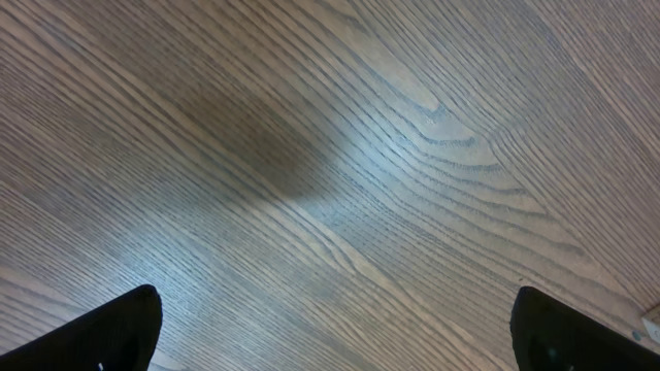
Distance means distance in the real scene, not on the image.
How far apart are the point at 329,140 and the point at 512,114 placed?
0.136 meters

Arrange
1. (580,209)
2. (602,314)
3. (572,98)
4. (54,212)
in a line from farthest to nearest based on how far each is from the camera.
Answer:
1. (602,314)
2. (580,209)
3. (572,98)
4. (54,212)

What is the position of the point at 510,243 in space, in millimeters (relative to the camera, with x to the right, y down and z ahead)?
(146, 47, 272)

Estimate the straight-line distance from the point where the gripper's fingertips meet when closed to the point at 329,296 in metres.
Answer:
0.176

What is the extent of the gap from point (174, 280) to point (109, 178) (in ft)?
0.278

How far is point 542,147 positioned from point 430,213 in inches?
3.93

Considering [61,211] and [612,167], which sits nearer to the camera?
[61,211]

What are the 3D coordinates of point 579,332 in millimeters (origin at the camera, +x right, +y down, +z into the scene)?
(52, 31, 70)

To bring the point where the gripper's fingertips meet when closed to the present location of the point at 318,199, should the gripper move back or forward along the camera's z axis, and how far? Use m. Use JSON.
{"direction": "forward", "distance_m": 0.148}

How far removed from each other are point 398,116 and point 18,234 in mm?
272

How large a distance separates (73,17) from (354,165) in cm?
19.6

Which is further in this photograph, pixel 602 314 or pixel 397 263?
pixel 602 314

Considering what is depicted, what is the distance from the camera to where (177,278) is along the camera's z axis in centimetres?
24.5

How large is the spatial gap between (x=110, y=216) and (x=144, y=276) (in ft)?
0.162

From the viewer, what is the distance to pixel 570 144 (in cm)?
25.6

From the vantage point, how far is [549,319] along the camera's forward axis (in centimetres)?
7.8

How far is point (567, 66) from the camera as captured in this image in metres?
0.241

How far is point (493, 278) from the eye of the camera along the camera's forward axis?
27.8cm

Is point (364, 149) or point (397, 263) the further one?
point (397, 263)

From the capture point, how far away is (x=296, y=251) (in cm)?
25.1

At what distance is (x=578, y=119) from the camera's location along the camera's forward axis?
0.827 feet

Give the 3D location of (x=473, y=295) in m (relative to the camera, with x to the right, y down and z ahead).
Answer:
(0.119, 0.091, 0.279)

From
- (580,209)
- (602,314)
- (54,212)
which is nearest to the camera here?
(54,212)

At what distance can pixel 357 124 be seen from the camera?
0.233 meters

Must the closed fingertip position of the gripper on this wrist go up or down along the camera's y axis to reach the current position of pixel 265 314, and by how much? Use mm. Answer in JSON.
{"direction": "down", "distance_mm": 67}

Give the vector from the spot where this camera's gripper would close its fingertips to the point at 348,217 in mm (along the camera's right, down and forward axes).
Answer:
(13, -10, 154)

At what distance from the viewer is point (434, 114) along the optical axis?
23.9cm
